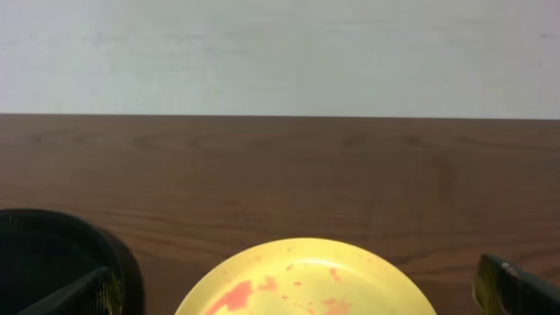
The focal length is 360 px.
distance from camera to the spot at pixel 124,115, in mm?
approximately 667 mm
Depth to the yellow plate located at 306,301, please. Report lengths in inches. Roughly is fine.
approximately 11 in
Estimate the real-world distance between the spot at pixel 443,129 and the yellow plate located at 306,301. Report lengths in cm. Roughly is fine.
approximately 38 cm
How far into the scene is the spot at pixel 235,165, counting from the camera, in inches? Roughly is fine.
approximately 19 in
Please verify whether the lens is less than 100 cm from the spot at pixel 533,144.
yep
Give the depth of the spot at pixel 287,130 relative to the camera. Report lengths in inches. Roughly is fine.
approximately 23 in
